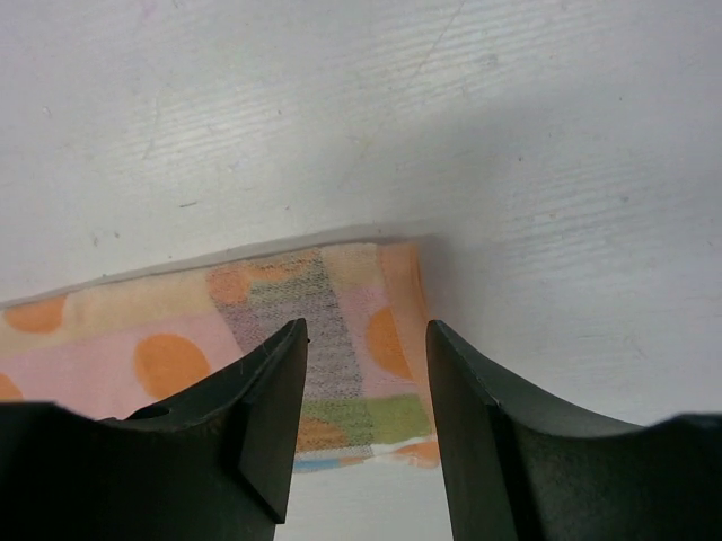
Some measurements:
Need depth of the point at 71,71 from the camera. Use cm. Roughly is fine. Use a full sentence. The point at 71,71 is at a depth of 20 cm.
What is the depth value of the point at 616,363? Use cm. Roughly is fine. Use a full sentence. In this image, the depth of the point at 616,363 is roughly 20 cm.
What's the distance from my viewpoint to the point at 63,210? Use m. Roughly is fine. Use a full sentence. Relative to the camera, the point at 63,210 sits at a depth of 0.23 m.
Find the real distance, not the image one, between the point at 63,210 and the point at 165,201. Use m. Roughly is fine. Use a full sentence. The direct distance between the point at 63,210 and the point at 165,201 works out to 0.06 m.
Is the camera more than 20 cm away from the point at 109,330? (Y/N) Y.
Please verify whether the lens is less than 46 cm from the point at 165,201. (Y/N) Y.
